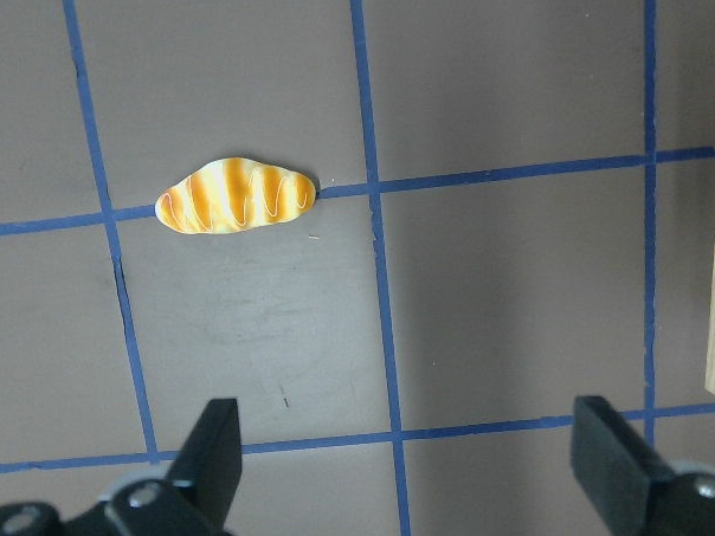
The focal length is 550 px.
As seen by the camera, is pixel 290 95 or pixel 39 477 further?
pixel 39 477

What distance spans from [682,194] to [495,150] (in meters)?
0.169

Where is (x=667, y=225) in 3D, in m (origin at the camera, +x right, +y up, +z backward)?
(0.274, 0.038, -0.485)

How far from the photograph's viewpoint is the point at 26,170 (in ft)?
1.627

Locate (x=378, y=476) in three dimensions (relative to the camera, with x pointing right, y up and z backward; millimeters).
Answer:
(20, -205, -544)

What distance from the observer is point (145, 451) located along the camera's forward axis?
54.7 cm

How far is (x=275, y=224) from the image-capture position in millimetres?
497

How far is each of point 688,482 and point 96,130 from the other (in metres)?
0.508

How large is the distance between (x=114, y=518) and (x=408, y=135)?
42.5cm

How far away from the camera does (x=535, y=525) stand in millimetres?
548

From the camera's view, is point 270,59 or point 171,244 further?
point 171,244

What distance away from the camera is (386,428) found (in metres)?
0.534

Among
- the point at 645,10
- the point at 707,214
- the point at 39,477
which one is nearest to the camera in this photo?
the point at 645,10

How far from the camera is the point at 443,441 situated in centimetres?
53.4

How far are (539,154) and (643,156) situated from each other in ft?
0.294

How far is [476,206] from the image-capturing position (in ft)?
1.603

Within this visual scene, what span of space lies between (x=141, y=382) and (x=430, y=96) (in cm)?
37.7

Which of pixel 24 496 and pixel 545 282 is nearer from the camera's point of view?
pixel 545 282

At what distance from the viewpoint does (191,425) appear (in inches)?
21.26

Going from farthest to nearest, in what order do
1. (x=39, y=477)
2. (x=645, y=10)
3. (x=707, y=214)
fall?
(x=39, y=477), (x=707, y=214), (x=645, y=10)

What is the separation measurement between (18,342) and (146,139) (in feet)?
0.766

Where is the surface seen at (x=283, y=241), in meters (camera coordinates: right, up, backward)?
(-0.067, 0.023, -0.501)

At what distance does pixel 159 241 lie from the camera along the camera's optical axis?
0.505 m
